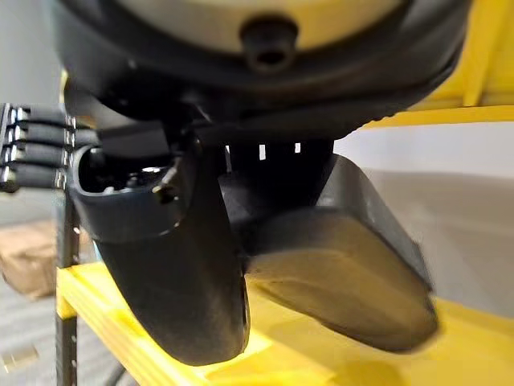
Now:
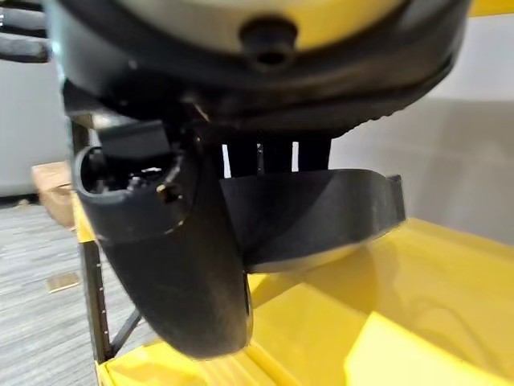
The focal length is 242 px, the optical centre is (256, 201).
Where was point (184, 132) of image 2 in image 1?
on the gripper
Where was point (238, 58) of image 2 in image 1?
on the gripper
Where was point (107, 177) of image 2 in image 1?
on the gripper
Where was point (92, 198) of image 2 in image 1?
on the gripper
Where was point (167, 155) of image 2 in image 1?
on the gripper
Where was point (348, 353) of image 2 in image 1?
out of view
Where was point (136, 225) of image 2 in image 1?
on the gripper
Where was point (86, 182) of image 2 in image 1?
on the gripper
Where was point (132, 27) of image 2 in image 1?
on the gripper
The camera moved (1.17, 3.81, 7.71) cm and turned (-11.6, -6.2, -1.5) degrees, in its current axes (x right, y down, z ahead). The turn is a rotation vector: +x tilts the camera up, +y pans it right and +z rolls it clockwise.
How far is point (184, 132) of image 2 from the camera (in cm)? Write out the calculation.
Same point in image 1: it moves with the camera, so can't triangulate
Depth ≈ 6.9 cm
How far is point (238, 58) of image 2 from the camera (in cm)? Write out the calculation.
Same point in image 1: it moves with the camera, so can't triangulate
Depth ≈ 5.5 cm
